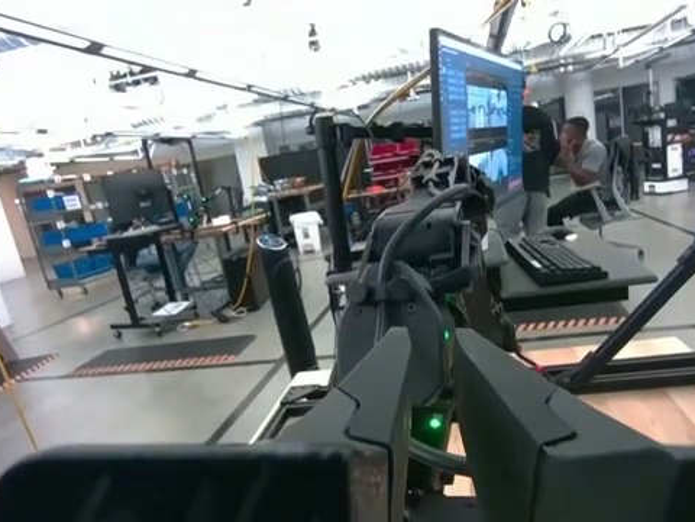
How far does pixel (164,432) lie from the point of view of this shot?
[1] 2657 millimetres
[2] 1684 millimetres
[1]
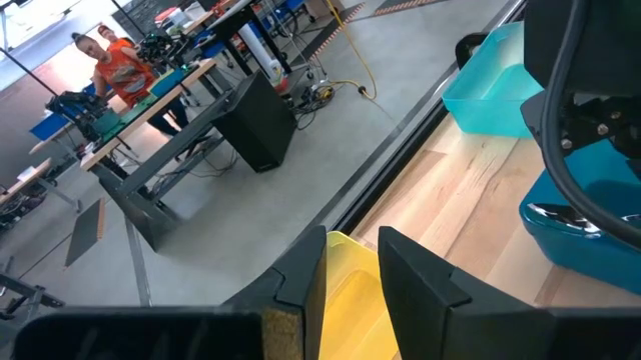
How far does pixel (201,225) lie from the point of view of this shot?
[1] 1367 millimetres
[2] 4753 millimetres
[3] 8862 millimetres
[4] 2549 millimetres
[4]
